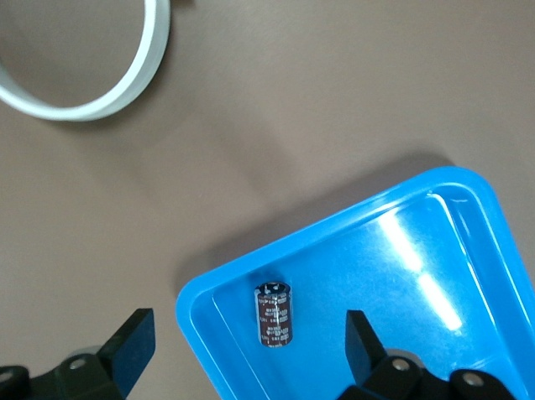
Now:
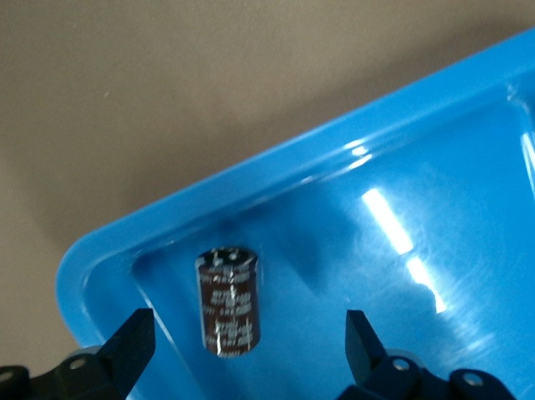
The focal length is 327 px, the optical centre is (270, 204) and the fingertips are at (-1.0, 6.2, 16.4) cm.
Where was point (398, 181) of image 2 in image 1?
[372, 241]
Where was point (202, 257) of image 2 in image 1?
[258, 289]
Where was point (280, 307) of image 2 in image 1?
[304, 318]
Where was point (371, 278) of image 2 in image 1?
[359, 299]
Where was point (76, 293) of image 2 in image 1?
[187, 313]
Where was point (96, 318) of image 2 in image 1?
[197, 327]
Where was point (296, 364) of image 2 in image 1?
[316, 354]
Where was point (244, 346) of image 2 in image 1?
[284, 341]
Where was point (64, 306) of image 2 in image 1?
[180, 320]
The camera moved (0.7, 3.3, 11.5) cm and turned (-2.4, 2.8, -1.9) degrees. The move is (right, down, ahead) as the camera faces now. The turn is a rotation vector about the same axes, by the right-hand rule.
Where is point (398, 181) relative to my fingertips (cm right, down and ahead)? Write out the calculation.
Match in image 1: (372, 241)
Lens distortion: small
Corrected for the turn = (372, 241) rotated by (2.4, -2.8, 1.9) degrees = (353, 230)
Shift in y = 230 - 181 = 49 px
Pixels from centre = 230 - 204 = 26 px
Depth = (focal length * move down - pixels from centre * move ahead) / shift = (327 * 3.3 - 26 * 11.5) / 49 = (1079.1 - 299) / 49 = 780.1 / 49 = 15.9 cm
Right of the camera = (x - centre x) * depth / focal length = (398 - 270) * 15.9 / 327 = 6.2 cm
Down from the camera = (y - centre y) * depth / focal length = (181 - 204) * 15.9 / 327 = -1.1 cm
From the fingertips = (right, down, depth) - fingertips = (6.2, -1.1, 15.9) - (-1.0, 6.2, 16.4) = (7.2, -7.3, -0.5) cm
Between the fingers? no
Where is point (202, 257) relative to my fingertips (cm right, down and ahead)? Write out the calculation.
Match in image 1: (258, 289)
Lens distortion: small
Corrected for the turn = (258, 289) rotated by (2.4, -2.8, 1.9) degrees = (240, 274)
Shift in x = 240 - 202 = 38 px
Pixels from centre = 240 - 270 = -30 px
Depth = (focal length * move right - pixels from centre * move ahead) / shift = (327 * 0.7 - (-30) * 11.5) / 38 = (228.9 - (-345)) / 38 = 573.9 / 38 = 15.1 cm
Right of the camera = (x - centre x) * depth / focal length = (202 - 270) * 15.1 / 327 = -3.1 cm
Down from the camera = (y - centre y) * depth / focal length = (257 - 204) * 15.1 / 327 = 2.4 cm
From the fingertips = (right, down, depth) - fingertips = (-3.1, 2.4, 15.1) - (-1.0, 6.2, 16.4) = (-2.1, -3.8, -1.3) cm
Between the fingers? no
